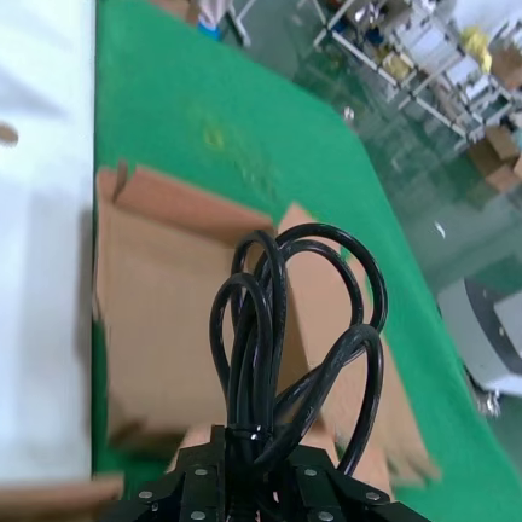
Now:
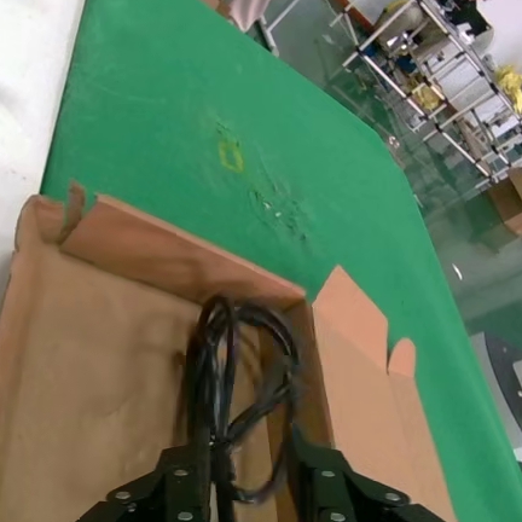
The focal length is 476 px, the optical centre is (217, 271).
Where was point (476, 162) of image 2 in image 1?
[452, 124]
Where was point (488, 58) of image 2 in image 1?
[453, 22]
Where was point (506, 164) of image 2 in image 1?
[481, 123]
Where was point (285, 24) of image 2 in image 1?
[254, 10]
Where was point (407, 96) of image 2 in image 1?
[378, 67]
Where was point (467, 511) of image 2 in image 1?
[408, 371]
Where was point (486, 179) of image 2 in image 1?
[463, 139]
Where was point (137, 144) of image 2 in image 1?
[148, 135]
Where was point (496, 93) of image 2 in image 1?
[463, 56]
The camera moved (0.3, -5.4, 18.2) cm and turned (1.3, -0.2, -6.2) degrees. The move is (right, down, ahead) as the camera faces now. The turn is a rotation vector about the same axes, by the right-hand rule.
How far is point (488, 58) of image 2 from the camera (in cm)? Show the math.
Match in image 1: (453, 22)
Lens distortion: small
Corrected for the turn = (453, 22) rotated by (-1.3, 0.2, 6.2) degrees = (477, 62)
Shift in x = 477 - 488 = -11 px
Pixels from centre = 477 - 217 = 260 px
Depth = (focal length * move right - pixels from centre * move ahead) / shift = (476 * 0.3 - 260 * 18.2) / (-11) = (142.8 - 4732) / (-11) = -4589.2 / (-11) = 417.2 cm
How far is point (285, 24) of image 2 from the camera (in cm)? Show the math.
Match in image 1: (254, 10)
Lens distortion: small
Corrected for the turn = (254, 10) rotated by (-1.3, 0.2, 6.2) degrees = (282, 29)
Shift in y = 29 - 24 = 5 px, too small to triangulate
Depth by eye: about 354.1 cm
